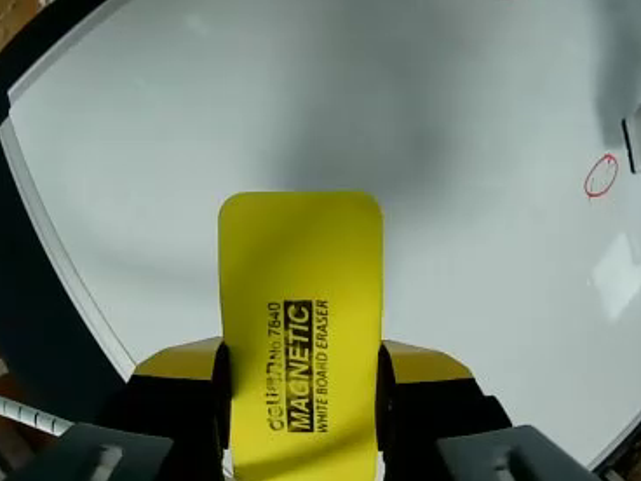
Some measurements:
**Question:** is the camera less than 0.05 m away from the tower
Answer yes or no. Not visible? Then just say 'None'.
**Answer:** None

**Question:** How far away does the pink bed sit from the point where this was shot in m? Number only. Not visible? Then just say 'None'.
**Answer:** None

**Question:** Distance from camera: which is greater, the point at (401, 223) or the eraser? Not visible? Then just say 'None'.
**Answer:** point at (401, 223)

